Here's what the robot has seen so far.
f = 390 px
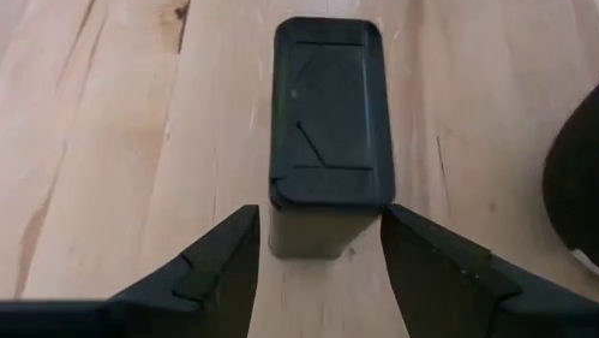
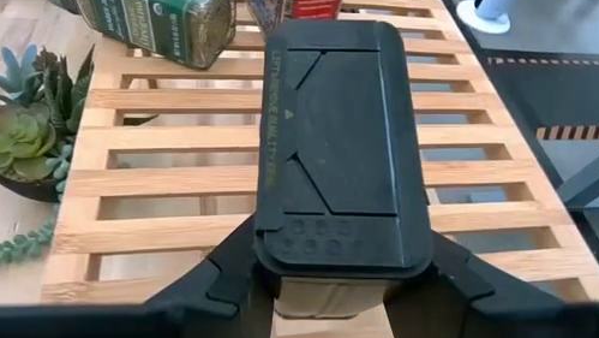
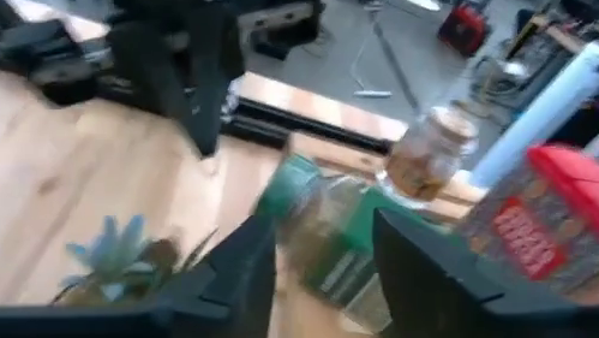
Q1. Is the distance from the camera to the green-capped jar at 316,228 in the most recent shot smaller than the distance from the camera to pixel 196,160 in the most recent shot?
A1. yes

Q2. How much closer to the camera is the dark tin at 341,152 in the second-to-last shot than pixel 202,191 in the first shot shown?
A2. 97 mm

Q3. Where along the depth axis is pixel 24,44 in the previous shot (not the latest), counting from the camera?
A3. approximately 436 mm

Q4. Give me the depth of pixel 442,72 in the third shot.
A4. approximately 3452 mm

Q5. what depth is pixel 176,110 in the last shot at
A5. approximately 192 mm

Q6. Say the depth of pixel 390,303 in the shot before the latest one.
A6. approximately 90 mm

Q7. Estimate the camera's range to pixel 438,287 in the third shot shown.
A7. approximately 70 mm

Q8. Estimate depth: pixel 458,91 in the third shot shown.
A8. approximately 3249 mm

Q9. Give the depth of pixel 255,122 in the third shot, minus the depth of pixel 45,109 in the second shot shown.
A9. 211 mm

